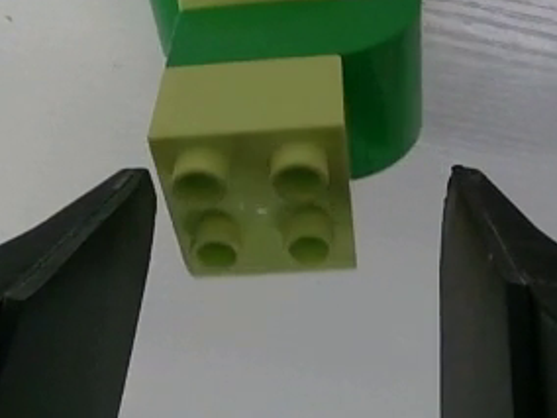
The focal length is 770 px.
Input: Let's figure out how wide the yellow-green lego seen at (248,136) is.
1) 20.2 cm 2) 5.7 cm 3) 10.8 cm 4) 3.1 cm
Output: 4) 3.1 cm
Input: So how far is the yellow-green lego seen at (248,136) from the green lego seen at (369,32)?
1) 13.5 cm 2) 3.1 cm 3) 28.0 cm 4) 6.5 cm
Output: 2) 3.1 cm
